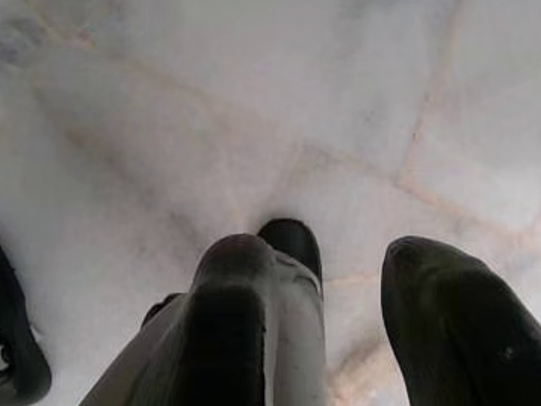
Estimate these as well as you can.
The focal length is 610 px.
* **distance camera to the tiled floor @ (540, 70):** 63.9 centimeters
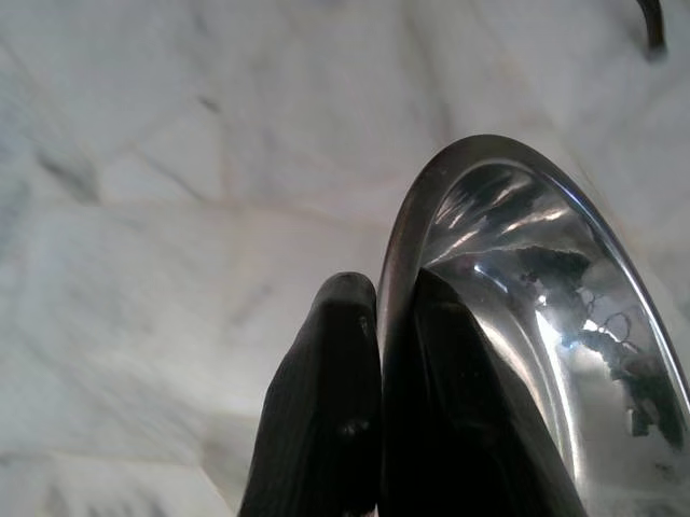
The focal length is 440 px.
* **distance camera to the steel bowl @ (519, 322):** 17.7 centimeters
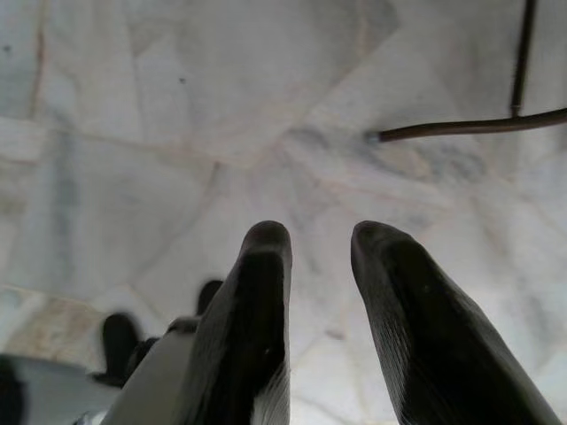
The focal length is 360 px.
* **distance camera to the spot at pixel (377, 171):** 69.4 centimeters
